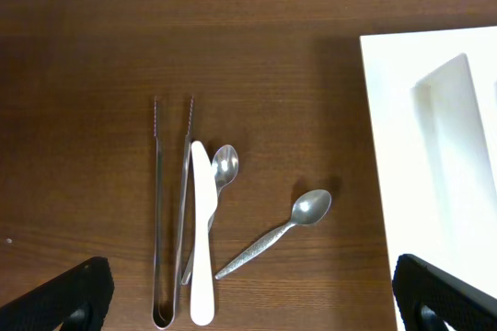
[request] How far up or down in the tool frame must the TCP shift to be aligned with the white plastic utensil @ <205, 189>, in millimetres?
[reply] 81 mm down
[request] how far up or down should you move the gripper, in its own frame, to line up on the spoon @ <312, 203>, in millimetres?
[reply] 81 mm down
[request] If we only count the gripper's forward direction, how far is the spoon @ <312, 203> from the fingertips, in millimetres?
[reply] 164 mm
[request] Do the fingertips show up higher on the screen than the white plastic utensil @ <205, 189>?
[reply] No
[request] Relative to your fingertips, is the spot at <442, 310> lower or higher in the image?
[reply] Lower
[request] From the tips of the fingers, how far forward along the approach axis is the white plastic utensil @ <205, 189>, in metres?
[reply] 0.188 m
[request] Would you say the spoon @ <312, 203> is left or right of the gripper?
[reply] Right
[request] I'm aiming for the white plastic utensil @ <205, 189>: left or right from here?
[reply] Left
